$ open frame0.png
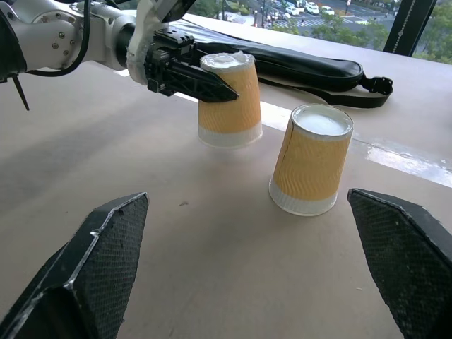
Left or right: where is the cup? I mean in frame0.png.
Right.
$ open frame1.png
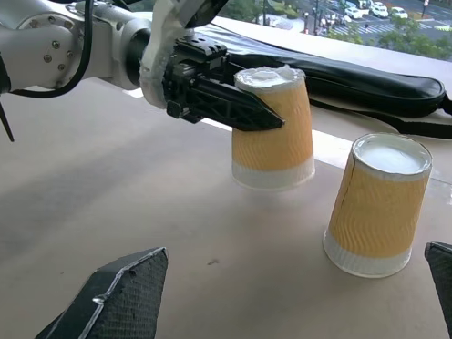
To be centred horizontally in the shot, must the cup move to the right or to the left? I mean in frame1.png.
Left.
